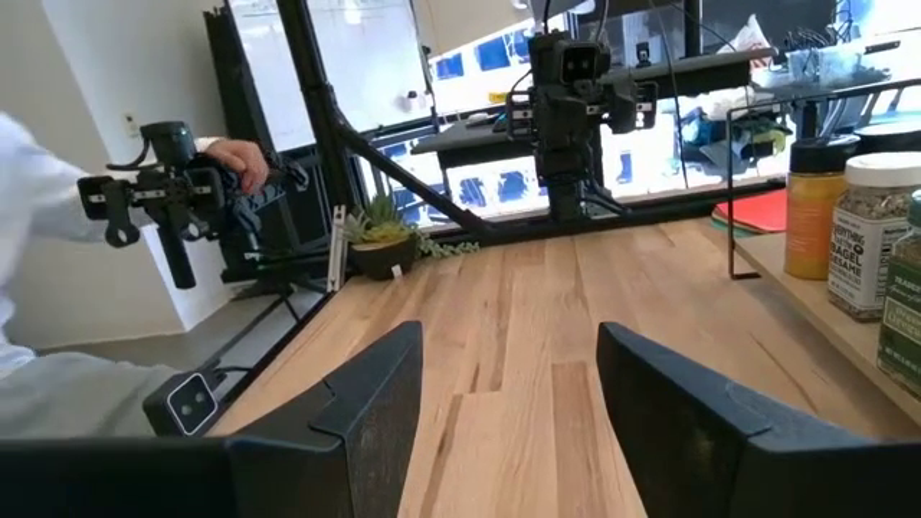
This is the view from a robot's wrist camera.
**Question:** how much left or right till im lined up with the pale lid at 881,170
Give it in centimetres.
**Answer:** 25.1 cm to the right

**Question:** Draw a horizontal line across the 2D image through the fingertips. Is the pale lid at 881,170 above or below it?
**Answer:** above

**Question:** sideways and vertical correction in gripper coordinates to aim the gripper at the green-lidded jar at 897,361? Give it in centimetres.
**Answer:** 23.3 cm to the right, 9.1 cm down

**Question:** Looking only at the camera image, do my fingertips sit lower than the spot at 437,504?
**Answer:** nope

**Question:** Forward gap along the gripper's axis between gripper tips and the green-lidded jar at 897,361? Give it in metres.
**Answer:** 0.132 m

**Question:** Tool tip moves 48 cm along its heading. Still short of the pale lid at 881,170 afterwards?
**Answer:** nope

